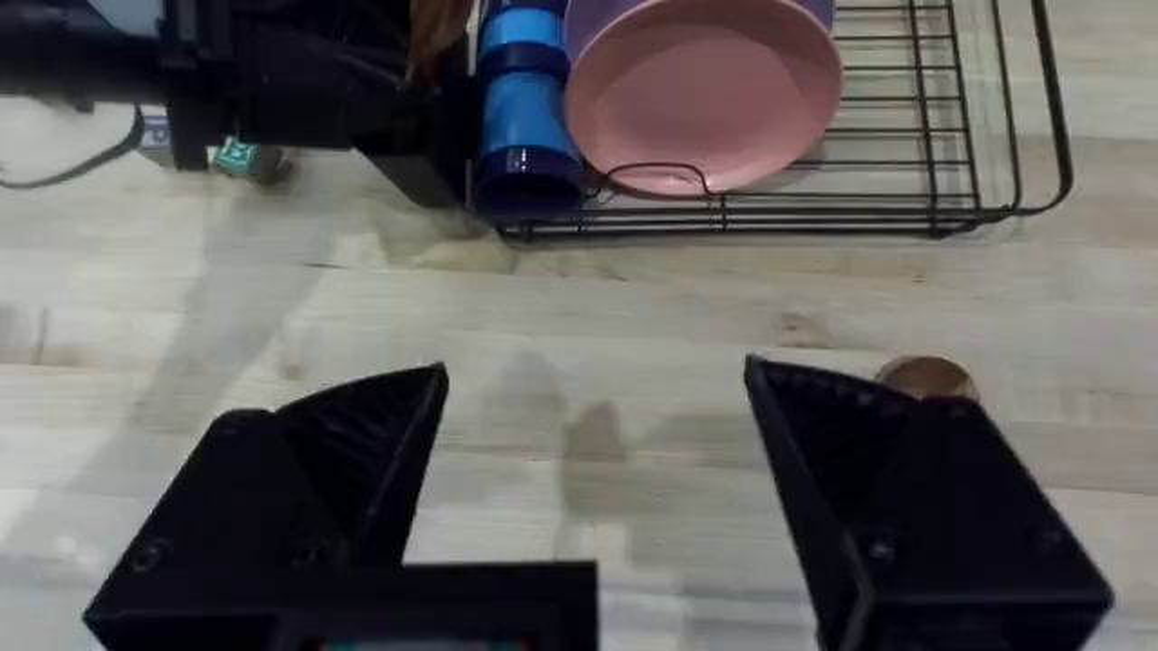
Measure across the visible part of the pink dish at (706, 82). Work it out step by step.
Actual span ≈ 17.4 cm
Opposite edges: (565, 97), (838, 97)
Span in pixels = 838 − 565 = 273 px
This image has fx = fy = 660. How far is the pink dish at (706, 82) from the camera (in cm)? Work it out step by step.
Distance = focal length × actual span / span in pixels = 660 × 17.4 / 273 = 42.1 cm
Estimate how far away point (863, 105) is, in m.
0.539
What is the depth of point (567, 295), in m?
0.508
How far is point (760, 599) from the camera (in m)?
0.456
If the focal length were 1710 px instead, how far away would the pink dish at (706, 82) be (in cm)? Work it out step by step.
Distance = focal length × actual span / span in pixels = 1710 × 17.4 / 273 = 109.0 cm
